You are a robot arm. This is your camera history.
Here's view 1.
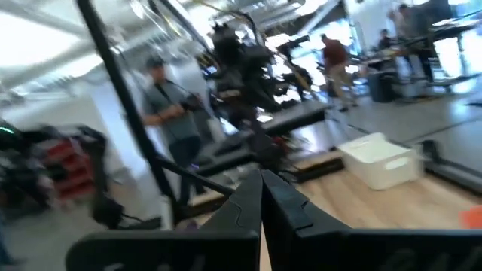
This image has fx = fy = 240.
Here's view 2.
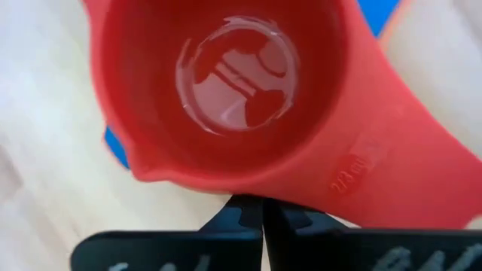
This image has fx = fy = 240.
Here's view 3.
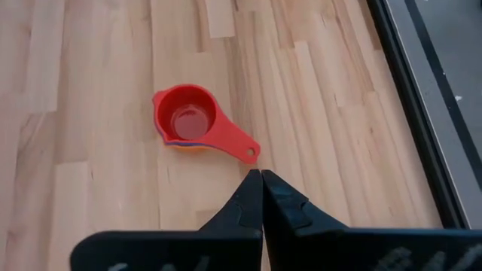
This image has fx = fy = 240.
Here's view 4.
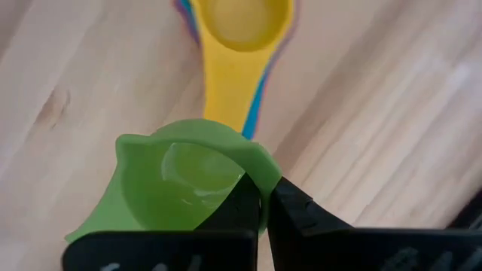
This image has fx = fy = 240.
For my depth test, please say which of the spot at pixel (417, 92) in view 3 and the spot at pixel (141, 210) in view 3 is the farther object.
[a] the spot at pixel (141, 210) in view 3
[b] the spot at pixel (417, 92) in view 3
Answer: b
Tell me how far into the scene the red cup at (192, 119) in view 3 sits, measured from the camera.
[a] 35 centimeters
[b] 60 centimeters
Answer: a
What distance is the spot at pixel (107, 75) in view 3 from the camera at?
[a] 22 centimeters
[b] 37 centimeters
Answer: b
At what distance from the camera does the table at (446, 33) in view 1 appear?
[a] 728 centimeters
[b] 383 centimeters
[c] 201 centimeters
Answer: b
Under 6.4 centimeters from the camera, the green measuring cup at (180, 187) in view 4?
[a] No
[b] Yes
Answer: a
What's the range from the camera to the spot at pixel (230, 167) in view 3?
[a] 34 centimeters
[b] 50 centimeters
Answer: a
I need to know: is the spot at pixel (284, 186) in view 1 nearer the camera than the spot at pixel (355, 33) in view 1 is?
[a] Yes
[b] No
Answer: a
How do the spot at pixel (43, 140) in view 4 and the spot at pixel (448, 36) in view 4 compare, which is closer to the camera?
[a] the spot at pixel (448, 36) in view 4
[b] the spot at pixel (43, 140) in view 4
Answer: b
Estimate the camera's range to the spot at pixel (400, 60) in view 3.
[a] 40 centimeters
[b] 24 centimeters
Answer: a
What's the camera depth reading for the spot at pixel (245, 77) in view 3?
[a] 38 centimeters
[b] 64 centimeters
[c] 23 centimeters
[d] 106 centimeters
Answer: a
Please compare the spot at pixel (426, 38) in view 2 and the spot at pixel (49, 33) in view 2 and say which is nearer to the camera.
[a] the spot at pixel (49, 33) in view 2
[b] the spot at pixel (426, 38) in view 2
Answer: b
